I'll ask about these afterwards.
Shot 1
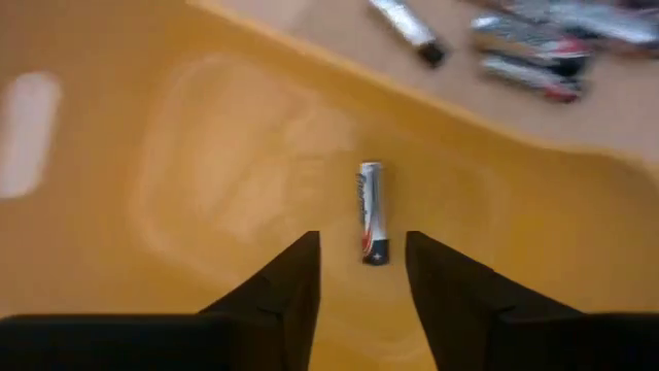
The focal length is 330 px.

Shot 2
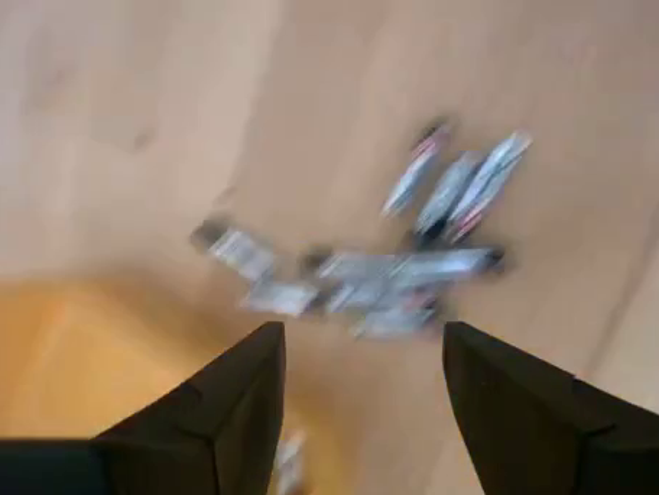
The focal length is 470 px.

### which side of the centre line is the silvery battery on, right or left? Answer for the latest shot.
left

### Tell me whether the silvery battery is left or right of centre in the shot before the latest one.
right

